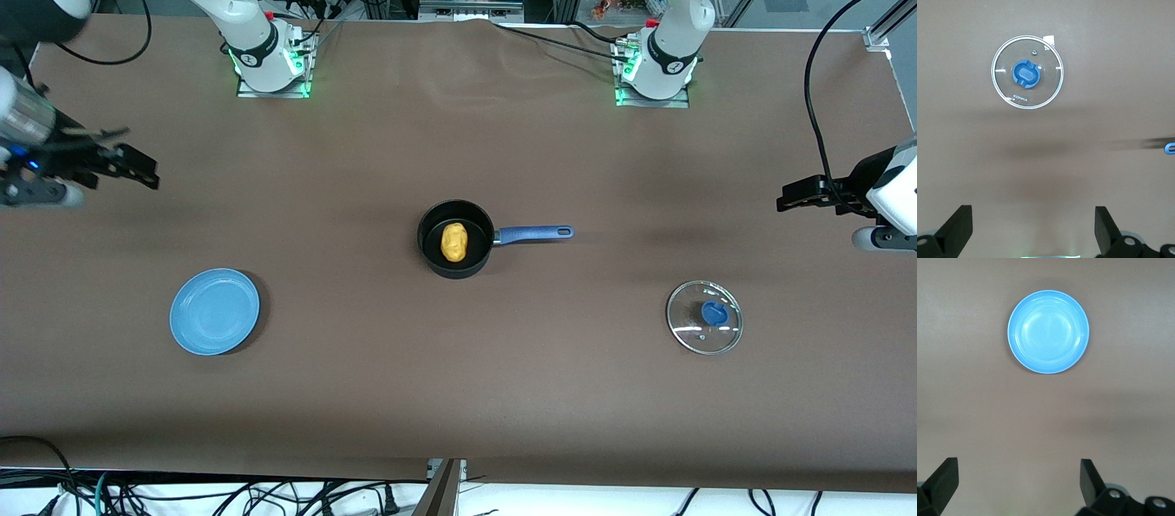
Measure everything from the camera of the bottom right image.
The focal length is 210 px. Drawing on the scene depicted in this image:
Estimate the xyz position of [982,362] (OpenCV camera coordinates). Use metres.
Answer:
(-0.166, -0.064, 0.539)

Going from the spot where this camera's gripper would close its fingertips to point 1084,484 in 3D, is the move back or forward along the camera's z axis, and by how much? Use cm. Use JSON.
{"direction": "back", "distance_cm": 2.7}

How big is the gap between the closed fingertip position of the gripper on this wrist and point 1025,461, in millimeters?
466

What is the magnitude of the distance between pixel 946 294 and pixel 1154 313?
0.526 metres

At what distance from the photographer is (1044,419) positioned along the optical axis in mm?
578

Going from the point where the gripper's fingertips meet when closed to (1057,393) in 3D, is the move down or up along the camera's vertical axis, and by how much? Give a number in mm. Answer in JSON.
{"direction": "up", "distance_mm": 42}

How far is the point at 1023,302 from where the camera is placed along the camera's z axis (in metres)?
0.503

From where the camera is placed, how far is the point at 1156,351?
0.559m

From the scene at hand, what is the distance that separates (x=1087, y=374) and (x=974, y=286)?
363mm

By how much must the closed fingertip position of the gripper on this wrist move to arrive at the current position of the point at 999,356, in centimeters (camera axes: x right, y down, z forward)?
(-10.1, -14.1, 37.6)

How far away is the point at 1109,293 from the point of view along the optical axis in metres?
0.525

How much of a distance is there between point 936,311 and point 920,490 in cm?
51.7

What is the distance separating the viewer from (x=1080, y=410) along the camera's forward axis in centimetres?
57.8

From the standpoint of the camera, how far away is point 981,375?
54.6 cm

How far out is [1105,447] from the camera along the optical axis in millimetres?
603

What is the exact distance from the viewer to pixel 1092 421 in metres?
0.586

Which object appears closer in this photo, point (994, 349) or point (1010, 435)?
point (994, 349)

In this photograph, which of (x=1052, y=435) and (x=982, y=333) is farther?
(x=1052, y=435)

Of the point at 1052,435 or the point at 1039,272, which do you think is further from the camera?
the point at 1052,435

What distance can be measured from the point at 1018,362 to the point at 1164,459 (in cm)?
50.8

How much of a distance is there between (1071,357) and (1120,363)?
5.24 inches

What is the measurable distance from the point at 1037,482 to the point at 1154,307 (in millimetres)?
575

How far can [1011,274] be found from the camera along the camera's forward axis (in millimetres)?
503

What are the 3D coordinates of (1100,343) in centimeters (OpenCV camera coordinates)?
(14.2, -11.2, 54.7)

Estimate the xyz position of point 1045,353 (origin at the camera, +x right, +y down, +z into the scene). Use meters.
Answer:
(-0.001, -0.086, 0.537)
